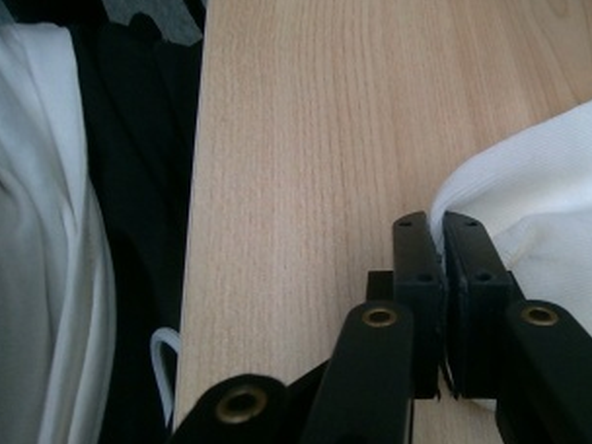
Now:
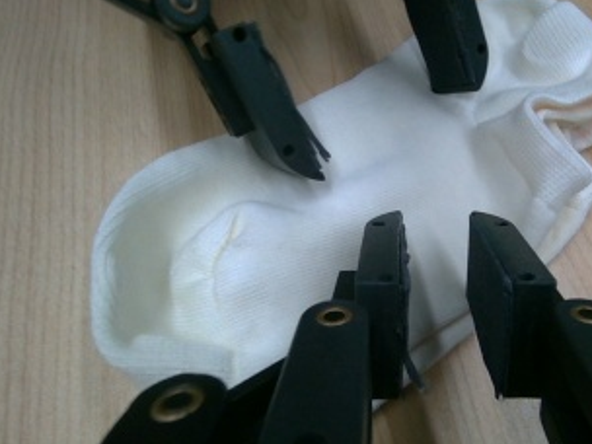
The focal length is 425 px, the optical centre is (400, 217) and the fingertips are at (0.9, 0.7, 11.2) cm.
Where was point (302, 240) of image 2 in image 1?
out of view
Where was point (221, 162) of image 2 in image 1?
[527, 170]
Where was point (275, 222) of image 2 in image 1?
[568, 238]
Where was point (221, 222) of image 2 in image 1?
[519, 230]
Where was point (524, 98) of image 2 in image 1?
out of view
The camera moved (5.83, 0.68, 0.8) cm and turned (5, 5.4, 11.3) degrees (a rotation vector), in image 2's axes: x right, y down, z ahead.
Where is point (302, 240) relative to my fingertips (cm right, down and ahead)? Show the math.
Match in image 1: out of view, so can't triangulate
Depth by eye ≈ 9.0 cm
Right of the camera = (x - centre x) · depth / focal length = (302 - 400) · 9.0 / 425 = -2.1 cm
Down from the camera = (y - centre y) · depth / focal length = (240 - 217) · 9.0 / 425 = 0.5 cm
Offset = (right, down, depth) - fingertips = (-2.1, 0.5, 9.0) - (0.9, 0.7, 11.2) = (-3.0, -0.2, -2.2) cm
Is that point where the fingertips would close? maybe
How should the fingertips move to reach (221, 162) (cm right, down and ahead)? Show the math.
Match in image 1: (527, 170)
Lens distortion: small
With the camera's turn undone = (527, 170) rotated by (-5, -5.4, -11.3) degrees = (476, 188)
Parallax in x = 476 - 221 = 255 px
Pixels from centre = 476 - 400 = 76 px
Depth = (focal length · move right - pixels from centre · move ahead) / parallax = (425 · 5.83 - 76 · 0.8) / 255 = (2477.75 - 60.8) / 255 = 2416.95 / 255 = 9.5 cm
Right of the camera = (x - centre x) · depth / focal length = (221 - 400) · 9.5 / 425 = -4.0 cm
Down from the camera = (y - centre y) · depth / focal length = (162 - 217) · 9.5 / 425 = -1.2 cm
Offset = (right, down, depth) - fingertips = (-4.0, -1.2, 9.5) - (0.9, 0.7, 11.2) = (-4.9, -1.9, -1.7) cm
Is that point where the fingertips would close? no
